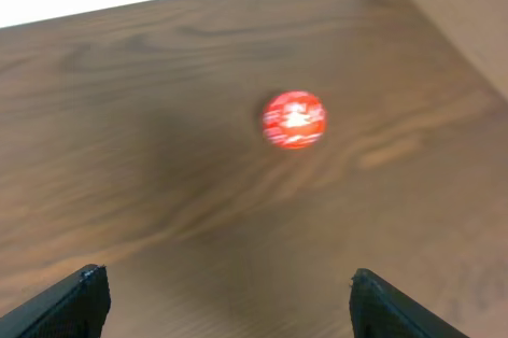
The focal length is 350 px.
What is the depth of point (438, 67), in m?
0.510
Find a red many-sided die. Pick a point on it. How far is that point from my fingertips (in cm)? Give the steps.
Where the fingertips would meet: pixel (224, 295), depth ≈ 9.5 cm
Red many-sided die: pixel (294, 120), depth ≈ 38.9 cm
Ahead = object depth − fingertip depth = 38.9 − 9.5 = 29.4 cm
Right of the fingertips ≈ 7.7 cm
Down from the fingertips ≈ -8.8 cm
Distance = √(ahead² + right² + down²) = √(29.4² + 7.7² + (-8.8)²) = 31.6 cm
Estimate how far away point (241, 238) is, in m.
0.357
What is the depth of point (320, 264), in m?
0.353
